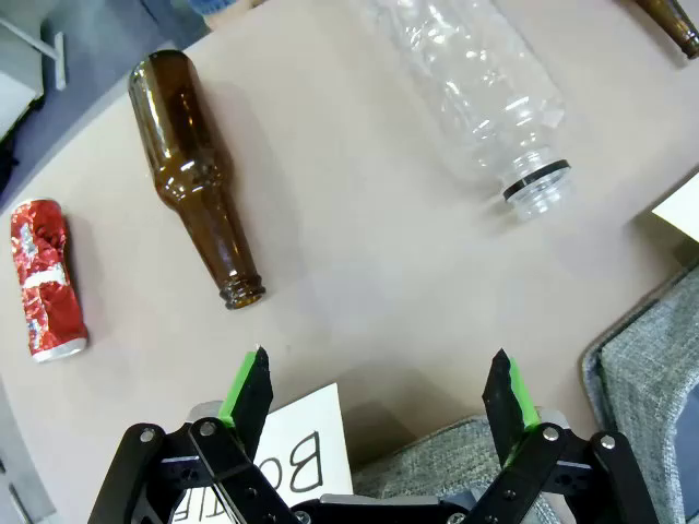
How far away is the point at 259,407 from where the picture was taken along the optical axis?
0.130m

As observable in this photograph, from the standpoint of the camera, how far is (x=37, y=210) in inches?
9.91

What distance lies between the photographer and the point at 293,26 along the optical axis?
271 millimetres

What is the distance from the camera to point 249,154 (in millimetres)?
266

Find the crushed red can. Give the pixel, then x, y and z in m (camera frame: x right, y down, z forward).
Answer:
(47, 278), at (-0.235, 0.009, 0.245)

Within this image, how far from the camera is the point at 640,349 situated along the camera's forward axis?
0.559 ft

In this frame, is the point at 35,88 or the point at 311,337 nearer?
the point at 311,337

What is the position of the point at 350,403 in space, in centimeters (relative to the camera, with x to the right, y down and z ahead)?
(0.0, 8.5, 24.0)

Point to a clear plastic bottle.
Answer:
[481,88]

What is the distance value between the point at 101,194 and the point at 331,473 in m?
0.282

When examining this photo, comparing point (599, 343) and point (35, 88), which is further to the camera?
point (35, 88)

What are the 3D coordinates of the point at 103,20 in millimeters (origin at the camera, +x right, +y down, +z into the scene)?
(-1054, -1061, 1219)

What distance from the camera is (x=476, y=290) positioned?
233mm

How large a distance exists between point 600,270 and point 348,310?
0.166 m

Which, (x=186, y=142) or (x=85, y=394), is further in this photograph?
(x=85, y=394)

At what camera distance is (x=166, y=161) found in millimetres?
223

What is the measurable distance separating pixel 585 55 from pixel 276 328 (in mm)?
303

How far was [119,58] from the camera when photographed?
1.158 metres

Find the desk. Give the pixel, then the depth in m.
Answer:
(360, 251), 0.247 m

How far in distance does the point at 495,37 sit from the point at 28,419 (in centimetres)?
50.7

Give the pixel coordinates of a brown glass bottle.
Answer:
[198, 176]
